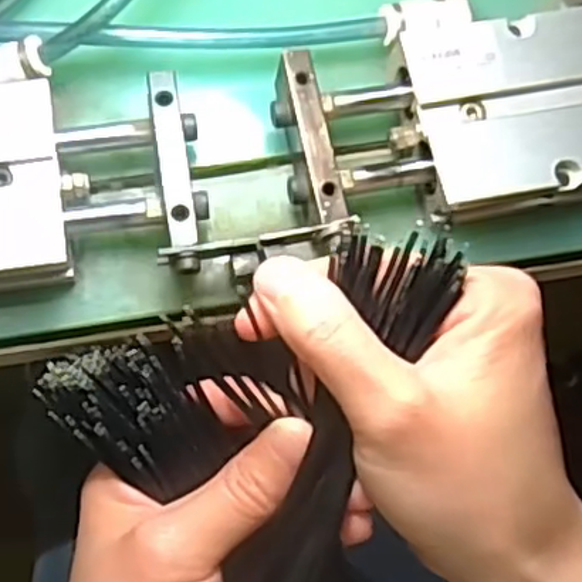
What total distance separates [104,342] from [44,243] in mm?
41

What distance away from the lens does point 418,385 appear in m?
0.217

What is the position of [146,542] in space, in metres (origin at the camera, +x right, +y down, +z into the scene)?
(-0.038, 0.066, 0.227)

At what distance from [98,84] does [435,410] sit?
5.44 inches

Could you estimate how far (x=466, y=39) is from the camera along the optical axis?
0.838 ft

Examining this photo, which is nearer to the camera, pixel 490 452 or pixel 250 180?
pixel 490 452

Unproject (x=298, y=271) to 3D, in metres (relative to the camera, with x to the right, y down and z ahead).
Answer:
(0.002, -0.005, 0.230)

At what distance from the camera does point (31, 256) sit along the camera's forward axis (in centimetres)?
22.2

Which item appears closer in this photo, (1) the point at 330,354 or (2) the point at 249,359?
(1) the point at 330,354

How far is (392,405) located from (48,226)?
0.100 m

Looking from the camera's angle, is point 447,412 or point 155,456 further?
point 155,456

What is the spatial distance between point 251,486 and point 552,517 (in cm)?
7.7

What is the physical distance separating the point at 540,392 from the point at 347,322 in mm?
54

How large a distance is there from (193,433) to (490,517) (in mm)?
84

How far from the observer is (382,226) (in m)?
0.261

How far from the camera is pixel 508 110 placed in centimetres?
25.3

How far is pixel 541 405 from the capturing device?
0.230 m

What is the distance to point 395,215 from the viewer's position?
262 mm

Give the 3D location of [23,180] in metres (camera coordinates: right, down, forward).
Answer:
(-0.074, -0.030, 0.229)

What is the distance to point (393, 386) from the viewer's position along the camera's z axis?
215mm

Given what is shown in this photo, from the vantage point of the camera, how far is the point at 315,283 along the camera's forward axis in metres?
0.228
